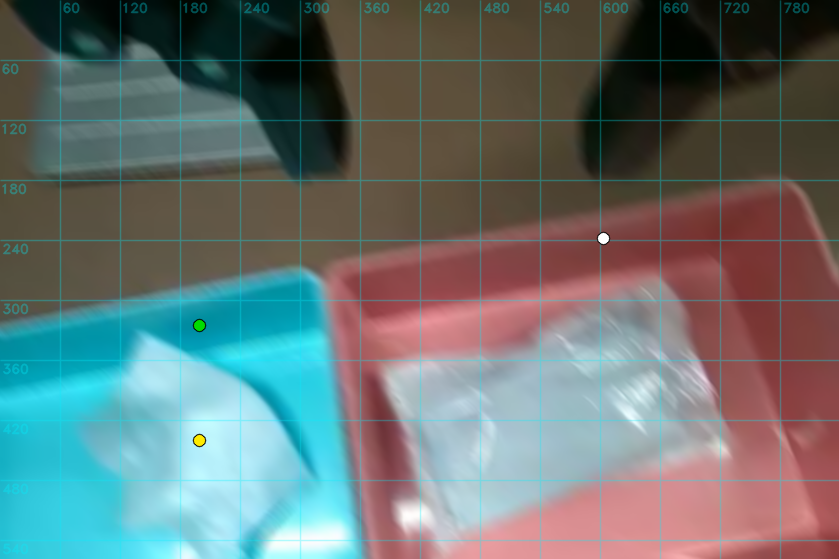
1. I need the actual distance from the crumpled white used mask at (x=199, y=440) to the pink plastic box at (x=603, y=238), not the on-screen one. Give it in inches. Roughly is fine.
about 13 in
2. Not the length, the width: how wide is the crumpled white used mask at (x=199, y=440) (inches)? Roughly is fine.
about 6 in
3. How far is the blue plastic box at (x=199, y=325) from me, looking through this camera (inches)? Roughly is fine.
about 16 in
